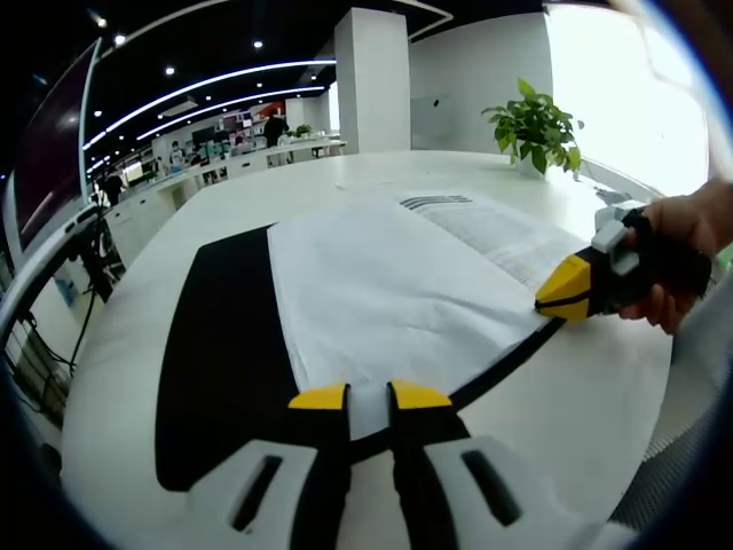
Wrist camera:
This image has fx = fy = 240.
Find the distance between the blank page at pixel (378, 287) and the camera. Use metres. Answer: 0.191 m.
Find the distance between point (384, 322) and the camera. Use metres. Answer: 0.160 m.
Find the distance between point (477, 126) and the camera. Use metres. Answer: 2.297 m.
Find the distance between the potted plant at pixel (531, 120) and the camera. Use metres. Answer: 0.568 m.
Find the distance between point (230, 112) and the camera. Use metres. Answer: 4.628 m.
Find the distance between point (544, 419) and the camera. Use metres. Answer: 0.091 m.
